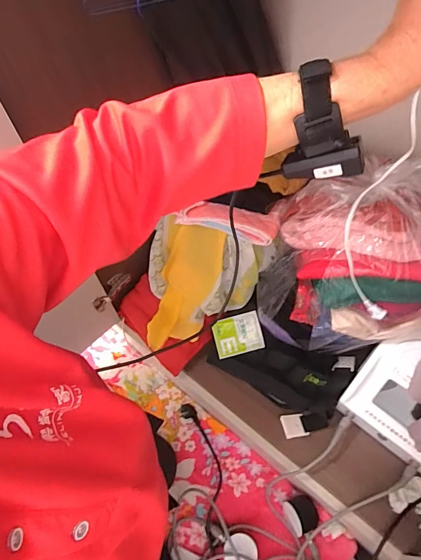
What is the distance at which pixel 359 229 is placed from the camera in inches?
25.72

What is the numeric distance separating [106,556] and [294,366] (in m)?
0.574

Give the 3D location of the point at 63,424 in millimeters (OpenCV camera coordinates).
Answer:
(-112, 111, 288)

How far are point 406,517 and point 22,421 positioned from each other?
2.494 ft

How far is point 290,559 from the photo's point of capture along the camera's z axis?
748 mm

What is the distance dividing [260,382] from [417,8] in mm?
730

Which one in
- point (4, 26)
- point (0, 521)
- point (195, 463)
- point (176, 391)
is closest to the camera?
point (0, 521)

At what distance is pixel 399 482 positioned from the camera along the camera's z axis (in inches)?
28.02

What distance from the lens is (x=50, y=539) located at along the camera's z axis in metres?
0.241

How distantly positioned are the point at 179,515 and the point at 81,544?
0.660 meters

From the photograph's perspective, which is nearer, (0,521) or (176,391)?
(0,521)

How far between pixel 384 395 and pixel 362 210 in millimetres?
837

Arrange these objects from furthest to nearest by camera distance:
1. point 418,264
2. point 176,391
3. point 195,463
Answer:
point 176,391
point 195,463
point 418,264

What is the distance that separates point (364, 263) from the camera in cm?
65.7

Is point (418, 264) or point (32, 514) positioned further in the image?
point (418, 264)

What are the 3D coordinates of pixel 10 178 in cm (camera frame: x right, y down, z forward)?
(-12.9, -6.6, 24.5)

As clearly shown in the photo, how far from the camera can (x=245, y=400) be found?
86.0cm

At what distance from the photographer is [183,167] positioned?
12.16 inches

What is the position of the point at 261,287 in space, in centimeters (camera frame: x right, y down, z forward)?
(11.5, 1.7, 85.4)

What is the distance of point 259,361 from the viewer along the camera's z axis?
2.816 ft

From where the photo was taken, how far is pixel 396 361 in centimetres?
73.4

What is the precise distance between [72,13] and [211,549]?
991mm

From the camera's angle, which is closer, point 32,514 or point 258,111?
point 32,514
